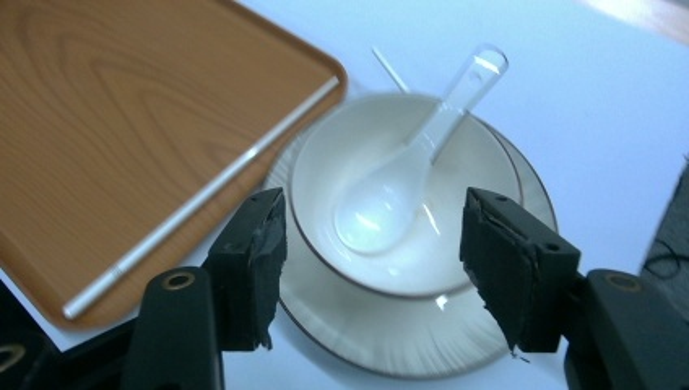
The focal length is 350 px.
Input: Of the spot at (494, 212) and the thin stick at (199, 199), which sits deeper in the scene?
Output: thin stick at (199, 199)
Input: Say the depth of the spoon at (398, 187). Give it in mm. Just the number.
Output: 211
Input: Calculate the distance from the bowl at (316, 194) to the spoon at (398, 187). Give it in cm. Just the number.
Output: 4.9
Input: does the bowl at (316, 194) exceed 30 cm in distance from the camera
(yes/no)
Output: No
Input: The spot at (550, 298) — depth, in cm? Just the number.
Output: 6.9
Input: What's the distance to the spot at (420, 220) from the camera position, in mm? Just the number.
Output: 225
